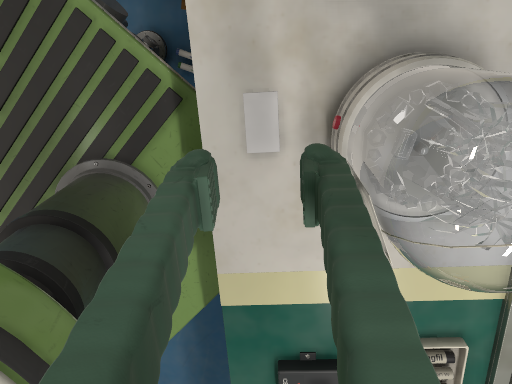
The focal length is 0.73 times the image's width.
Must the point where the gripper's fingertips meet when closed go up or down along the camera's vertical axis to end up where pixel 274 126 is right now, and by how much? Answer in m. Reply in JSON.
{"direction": "up", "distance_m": 0.055}

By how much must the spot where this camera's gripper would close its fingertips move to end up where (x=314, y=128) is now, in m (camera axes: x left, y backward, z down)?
(-0.054, -0.126, -0.054)

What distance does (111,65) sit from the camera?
57.2 cm

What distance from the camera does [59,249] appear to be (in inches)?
16.89

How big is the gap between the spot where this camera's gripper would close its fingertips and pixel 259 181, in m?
0.148

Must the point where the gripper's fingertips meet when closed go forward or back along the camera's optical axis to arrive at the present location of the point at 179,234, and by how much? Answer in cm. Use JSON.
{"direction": "back", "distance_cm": 8.1}

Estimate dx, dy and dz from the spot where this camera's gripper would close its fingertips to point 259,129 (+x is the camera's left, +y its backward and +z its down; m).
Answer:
(-0.001, -0.125, -0.053)

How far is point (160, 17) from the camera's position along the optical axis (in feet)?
3.342

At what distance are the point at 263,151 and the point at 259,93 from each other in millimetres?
55

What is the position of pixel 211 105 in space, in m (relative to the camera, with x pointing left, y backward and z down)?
(0.042, -0.356, -0.082)

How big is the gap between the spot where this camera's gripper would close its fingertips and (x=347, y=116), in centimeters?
12.5

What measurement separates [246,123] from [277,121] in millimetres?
29

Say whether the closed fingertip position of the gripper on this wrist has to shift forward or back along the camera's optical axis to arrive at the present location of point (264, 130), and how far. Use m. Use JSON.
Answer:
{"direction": "forward", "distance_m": 0.125}

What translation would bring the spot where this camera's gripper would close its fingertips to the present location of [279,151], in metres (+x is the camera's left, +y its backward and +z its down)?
(-0.021, -0.131, -0.032)

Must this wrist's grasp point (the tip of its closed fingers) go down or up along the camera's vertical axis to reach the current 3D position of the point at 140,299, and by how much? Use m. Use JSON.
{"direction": "down", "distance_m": 0.038}

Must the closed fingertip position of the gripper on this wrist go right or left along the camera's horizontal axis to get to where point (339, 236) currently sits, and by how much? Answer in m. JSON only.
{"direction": "right", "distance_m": 0.027}

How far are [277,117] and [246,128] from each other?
3.1 centimetres

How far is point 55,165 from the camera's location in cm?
63.2

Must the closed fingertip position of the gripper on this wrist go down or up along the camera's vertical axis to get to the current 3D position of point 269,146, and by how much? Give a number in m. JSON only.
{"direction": "up", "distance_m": 0.037}

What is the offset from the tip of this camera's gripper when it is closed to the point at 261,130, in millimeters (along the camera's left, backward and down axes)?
(-3, -125, -52)
